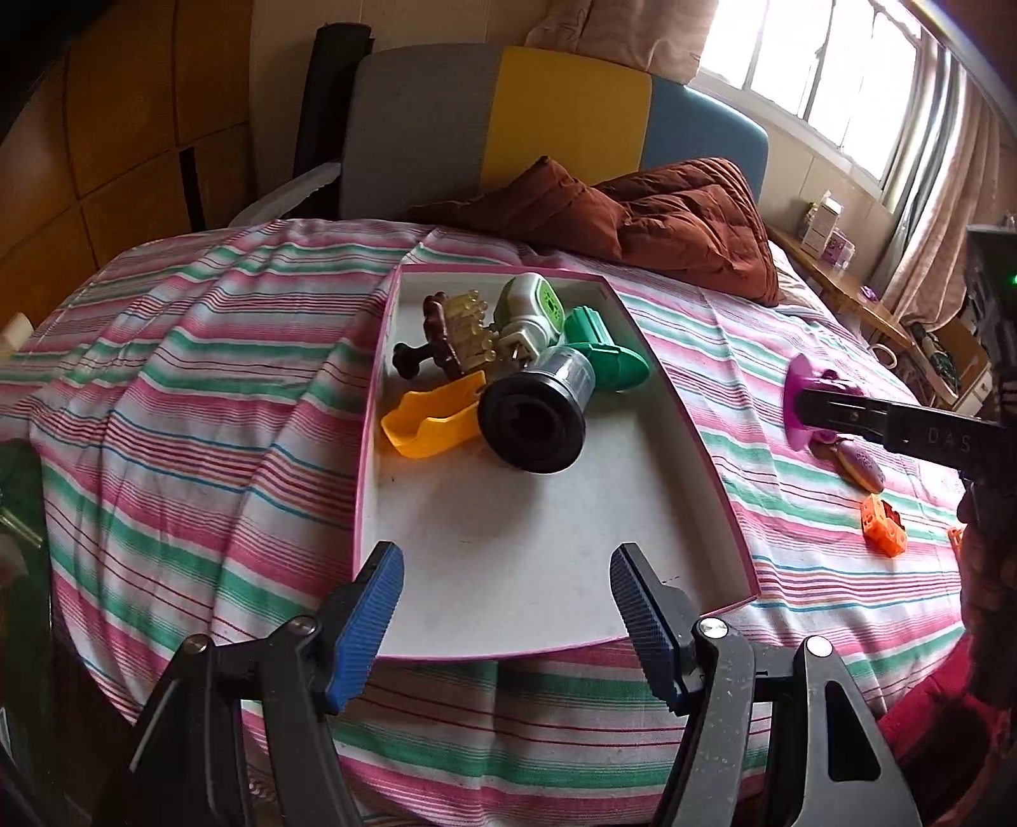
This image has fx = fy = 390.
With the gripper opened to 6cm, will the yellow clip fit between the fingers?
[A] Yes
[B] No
[A]
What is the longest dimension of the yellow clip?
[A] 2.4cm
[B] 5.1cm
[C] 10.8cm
[B]
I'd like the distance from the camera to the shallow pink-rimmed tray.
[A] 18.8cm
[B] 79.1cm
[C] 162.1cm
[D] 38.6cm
[A]
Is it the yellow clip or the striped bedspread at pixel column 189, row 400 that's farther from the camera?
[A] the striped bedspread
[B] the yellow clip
[A]
